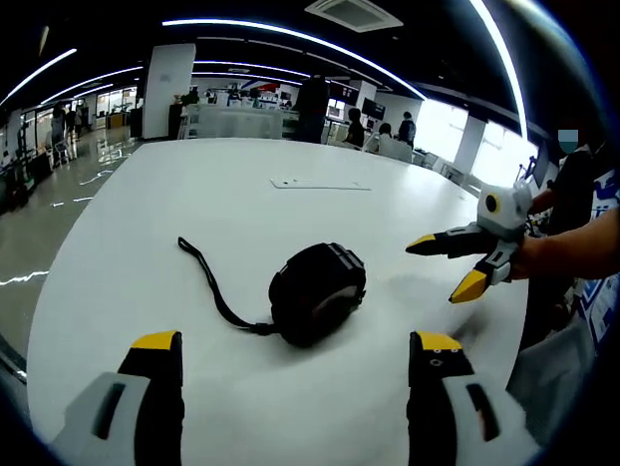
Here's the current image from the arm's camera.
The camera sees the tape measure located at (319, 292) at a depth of 14.8 cm.
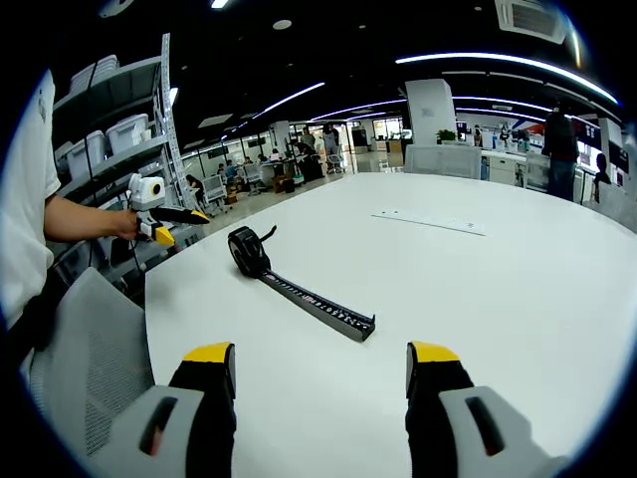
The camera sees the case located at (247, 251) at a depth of 35.4 cm.
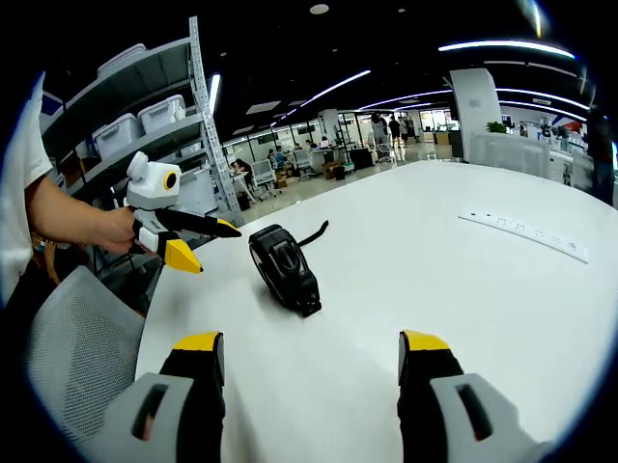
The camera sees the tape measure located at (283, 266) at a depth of 20.6 cm.
